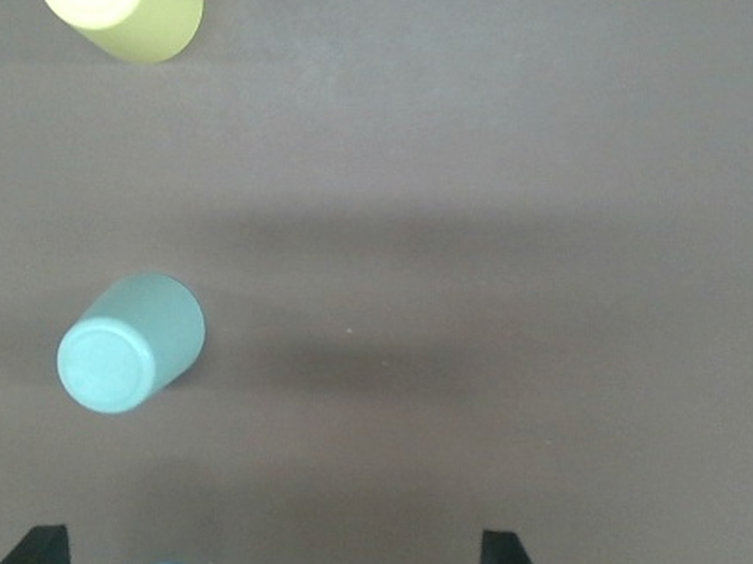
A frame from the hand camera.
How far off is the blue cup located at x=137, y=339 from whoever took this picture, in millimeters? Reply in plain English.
In this image, the depth of the blue cup located at x=137, y=339 is roughly 378mm.
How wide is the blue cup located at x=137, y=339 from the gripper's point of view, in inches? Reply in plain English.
The real width of the blue cup located at x=137, y=339 is roughly 2.5in.
